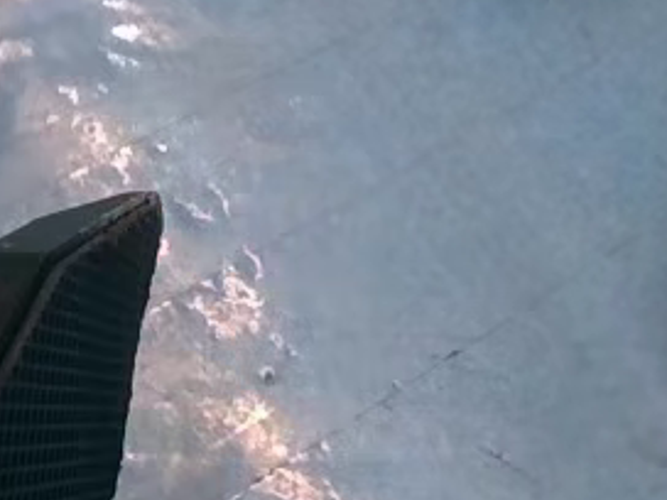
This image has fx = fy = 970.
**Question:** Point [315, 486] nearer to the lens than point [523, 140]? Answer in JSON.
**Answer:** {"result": true}

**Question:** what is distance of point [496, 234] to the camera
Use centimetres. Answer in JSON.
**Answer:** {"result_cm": 19.2}

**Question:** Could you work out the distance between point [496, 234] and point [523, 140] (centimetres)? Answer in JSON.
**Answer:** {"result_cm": 2.3}

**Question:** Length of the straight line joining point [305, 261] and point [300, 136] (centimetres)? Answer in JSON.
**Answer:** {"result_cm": 2.8}

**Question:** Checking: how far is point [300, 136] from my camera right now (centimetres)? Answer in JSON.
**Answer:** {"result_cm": 20.0}

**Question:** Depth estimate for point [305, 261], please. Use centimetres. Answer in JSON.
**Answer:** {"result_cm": 18.9}

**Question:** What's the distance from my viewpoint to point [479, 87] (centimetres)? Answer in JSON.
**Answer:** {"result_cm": 20.5}

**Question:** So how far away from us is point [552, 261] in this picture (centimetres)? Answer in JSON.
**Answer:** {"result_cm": 18.9}

